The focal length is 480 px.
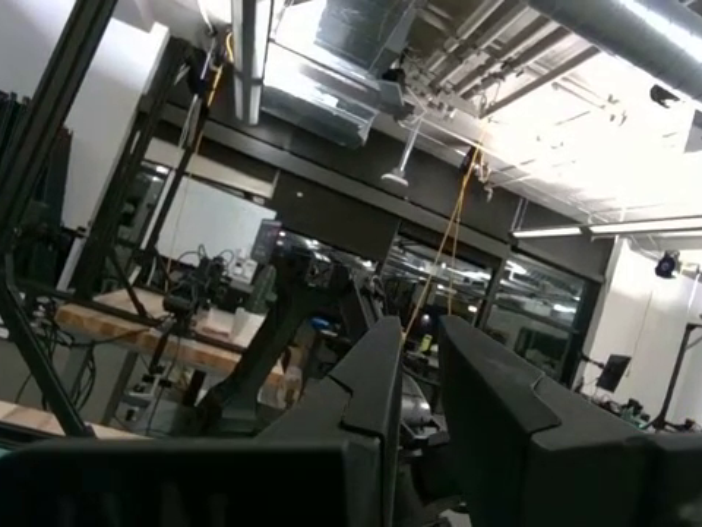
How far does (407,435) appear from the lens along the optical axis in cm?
48.1

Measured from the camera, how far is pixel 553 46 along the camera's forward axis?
274.8cm

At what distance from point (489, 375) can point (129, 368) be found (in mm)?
2707

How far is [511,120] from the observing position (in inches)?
146.55

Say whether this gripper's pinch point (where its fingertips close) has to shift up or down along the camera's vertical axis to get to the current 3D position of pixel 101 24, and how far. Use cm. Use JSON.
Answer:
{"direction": "up", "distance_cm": 35.5}

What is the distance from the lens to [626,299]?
4.561m

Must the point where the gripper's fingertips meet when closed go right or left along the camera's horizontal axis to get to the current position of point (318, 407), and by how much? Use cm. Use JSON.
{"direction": "left", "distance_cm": 2.3}

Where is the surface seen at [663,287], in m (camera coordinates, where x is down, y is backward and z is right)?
(0.242, -4.492, 3.124)

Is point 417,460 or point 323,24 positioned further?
point 323,24

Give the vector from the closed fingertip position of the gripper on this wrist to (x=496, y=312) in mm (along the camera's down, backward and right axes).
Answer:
(492, -4737, 1502)

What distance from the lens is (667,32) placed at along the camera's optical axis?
185.1 cm

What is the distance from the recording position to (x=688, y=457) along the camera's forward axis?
0.108 feet

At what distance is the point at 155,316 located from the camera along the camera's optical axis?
1791mm

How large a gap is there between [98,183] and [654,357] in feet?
16.532

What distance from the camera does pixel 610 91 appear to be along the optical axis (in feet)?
9.747

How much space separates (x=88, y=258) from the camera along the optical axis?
2.716 metres

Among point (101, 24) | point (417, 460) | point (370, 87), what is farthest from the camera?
point (370, 87)

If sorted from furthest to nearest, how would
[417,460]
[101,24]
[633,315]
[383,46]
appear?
[633,315], [383,46], [101,24], [417,460]

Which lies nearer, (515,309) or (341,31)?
(341,31)

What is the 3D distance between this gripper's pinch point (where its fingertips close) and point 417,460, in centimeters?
40.8

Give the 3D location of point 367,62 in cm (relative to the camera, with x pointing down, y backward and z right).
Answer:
(-131.3, -307.7, 11.5)

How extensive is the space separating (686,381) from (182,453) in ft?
15.352

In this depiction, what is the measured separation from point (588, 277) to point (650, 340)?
0.869 meters

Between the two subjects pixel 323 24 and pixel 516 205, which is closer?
pixel 323 24

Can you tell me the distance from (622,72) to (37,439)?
10.641 ft

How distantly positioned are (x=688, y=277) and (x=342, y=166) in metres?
3.631

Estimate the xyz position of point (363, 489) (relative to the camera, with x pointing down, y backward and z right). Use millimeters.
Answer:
(23, -49, 1)
